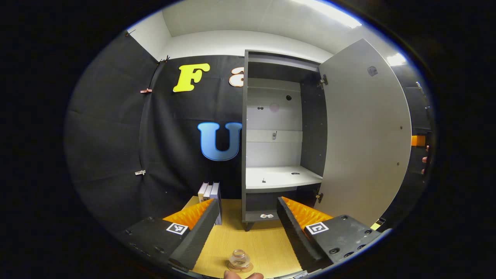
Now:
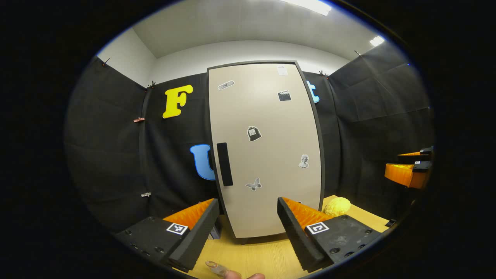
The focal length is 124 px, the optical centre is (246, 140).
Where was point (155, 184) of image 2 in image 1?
[152, 161]
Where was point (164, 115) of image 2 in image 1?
[175, 89]
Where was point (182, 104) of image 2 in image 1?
[196, 80]
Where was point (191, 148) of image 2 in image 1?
[199, 125]
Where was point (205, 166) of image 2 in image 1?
[211, 145]
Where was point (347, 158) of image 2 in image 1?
hidden
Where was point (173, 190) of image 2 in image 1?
[171, 168]
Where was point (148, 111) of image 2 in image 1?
[158, 83]
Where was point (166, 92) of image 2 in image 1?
[181, 67]
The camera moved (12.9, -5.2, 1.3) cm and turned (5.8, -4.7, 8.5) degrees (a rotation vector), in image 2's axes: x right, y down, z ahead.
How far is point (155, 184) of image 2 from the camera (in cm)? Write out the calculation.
Same point in image 1: (152, 161)
Lens distortion: too large to triangulate
Depth: about 76.4 cm
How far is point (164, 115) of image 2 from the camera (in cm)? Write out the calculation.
Same point in image 1: (175, 89)
Lens distortion: too large to triangulate
Depth: about 84.3 cm
